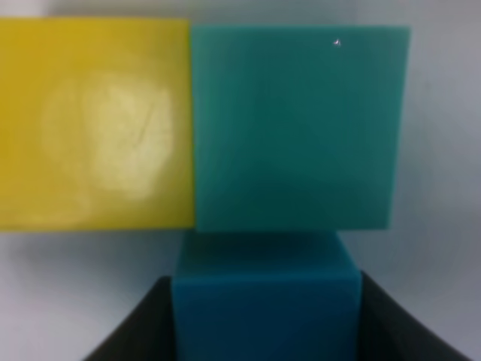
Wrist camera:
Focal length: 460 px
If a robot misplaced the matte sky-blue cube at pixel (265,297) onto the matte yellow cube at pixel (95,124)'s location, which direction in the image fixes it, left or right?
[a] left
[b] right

[b]

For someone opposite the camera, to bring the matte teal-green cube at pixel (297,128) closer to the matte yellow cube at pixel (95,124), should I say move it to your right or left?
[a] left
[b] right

[b]

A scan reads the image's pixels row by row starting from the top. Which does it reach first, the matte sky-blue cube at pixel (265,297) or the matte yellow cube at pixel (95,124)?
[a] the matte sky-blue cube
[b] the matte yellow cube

[b]

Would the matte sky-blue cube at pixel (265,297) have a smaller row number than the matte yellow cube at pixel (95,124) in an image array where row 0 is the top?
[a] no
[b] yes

[a]

